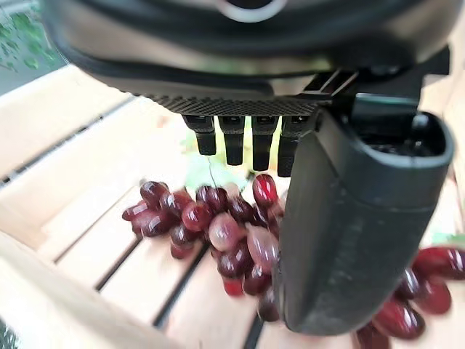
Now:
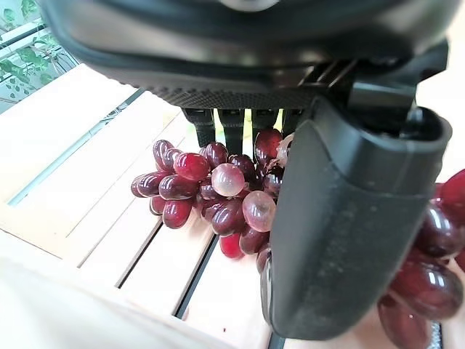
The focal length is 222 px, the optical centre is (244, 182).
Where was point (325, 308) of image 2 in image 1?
on the gripper
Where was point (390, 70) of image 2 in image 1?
on the gripper
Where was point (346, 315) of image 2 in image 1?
on the gripper
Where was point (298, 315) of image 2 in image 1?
on the gripper
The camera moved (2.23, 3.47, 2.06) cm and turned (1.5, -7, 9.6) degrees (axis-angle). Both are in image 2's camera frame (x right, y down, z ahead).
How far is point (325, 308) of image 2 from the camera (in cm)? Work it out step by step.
Same point in image 1: it moves with the camera, so can't triangulate
Depth ~ 6.5 cm
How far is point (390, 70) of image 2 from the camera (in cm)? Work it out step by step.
Same point in image 1: it moves with the camera, so can't triangulate
Depth ~ 5.2 cm
